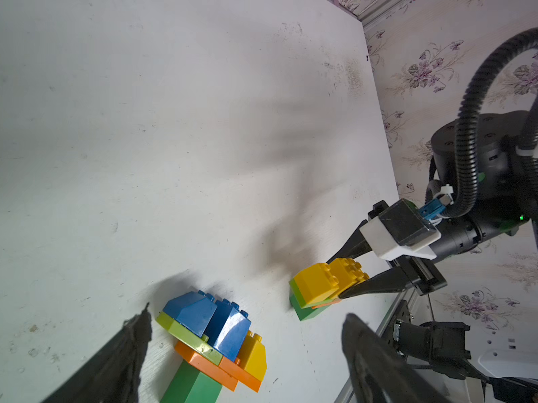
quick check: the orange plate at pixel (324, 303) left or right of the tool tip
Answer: Right
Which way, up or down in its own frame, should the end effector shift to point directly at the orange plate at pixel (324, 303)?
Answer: Down
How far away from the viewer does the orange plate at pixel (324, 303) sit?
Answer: 29.2 cm
